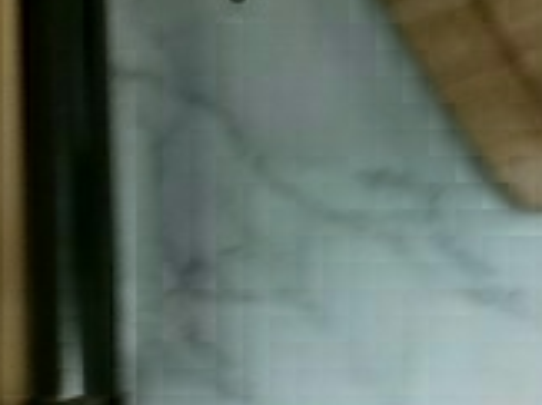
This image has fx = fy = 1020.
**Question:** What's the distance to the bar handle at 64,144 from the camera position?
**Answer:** 0.247 m from the camera.

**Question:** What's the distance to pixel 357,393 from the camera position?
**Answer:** 0.318 m from the camera.

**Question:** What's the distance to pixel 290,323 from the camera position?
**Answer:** 0.324 m from the camera.

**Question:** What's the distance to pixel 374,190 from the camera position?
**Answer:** 0.322 m from the camera.

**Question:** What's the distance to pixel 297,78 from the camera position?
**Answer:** 0.330 m from the camera.

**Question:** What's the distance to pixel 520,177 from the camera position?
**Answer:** 0.298 m from the camera.

